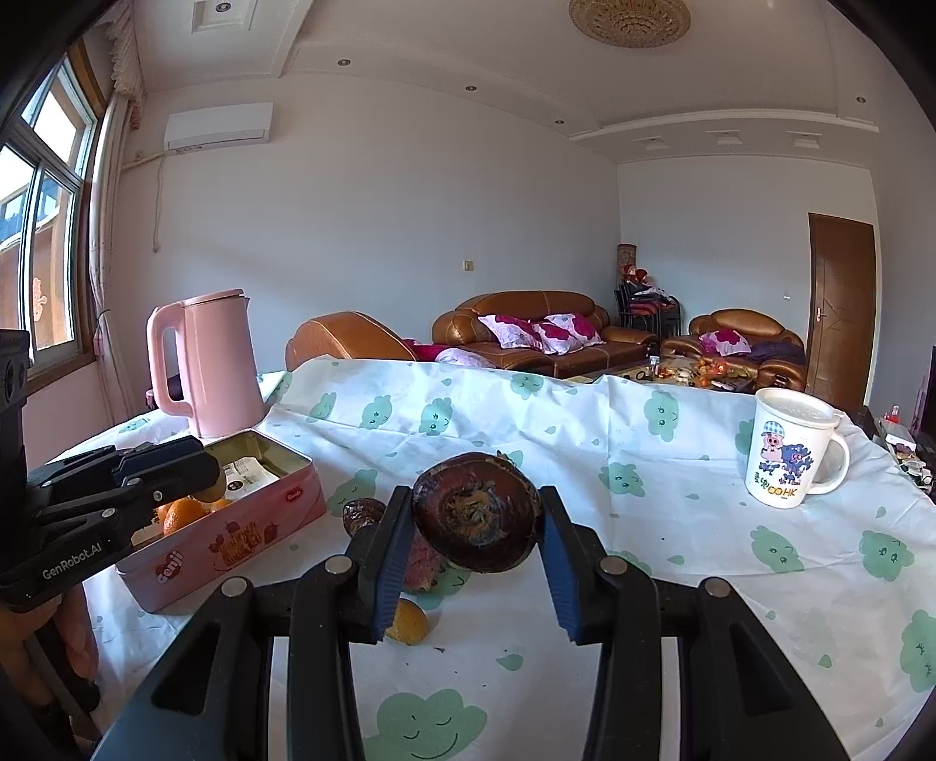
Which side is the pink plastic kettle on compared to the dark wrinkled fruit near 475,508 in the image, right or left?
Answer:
Left
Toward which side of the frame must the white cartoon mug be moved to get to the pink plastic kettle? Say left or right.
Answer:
Left
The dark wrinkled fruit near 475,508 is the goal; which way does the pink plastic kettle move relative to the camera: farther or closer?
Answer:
Closer
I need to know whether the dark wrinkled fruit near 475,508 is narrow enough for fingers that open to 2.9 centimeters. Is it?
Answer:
No
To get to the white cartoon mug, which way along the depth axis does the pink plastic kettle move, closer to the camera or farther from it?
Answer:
Closer
